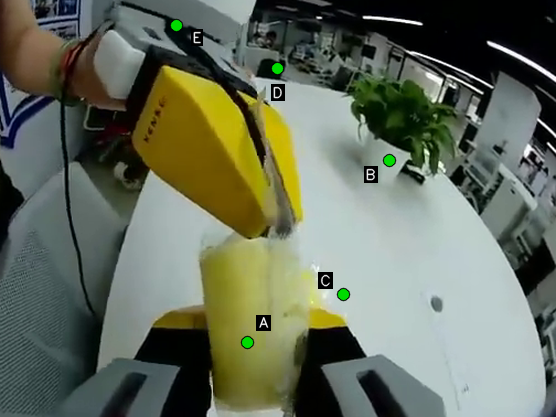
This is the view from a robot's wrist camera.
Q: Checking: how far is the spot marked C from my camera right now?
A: 372 millimetres
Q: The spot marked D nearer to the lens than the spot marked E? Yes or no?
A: no
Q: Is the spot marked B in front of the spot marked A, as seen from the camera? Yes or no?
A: no
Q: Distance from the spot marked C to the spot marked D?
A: 2501 millimetres
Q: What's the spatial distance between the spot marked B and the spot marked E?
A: 669 millimetres
